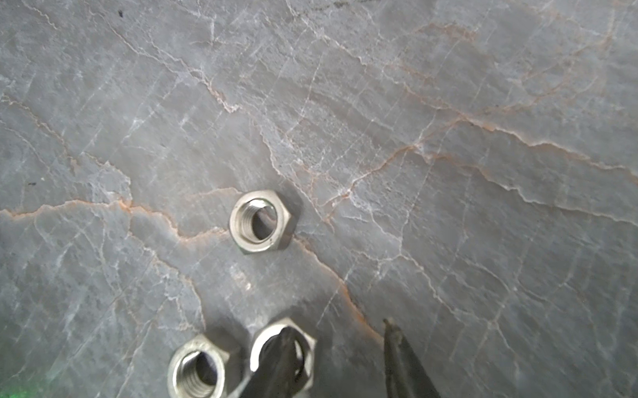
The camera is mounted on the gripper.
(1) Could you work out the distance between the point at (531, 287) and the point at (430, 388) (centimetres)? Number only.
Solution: 6.1
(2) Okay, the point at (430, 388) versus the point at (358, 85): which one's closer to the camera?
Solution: point at (430, 388)
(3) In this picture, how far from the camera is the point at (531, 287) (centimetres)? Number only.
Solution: 9.5
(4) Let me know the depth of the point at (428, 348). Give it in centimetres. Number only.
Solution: 9.9
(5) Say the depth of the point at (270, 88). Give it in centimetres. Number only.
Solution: 13.1
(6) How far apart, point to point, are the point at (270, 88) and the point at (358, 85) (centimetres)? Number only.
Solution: 4.3
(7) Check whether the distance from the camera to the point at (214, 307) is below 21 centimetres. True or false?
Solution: true
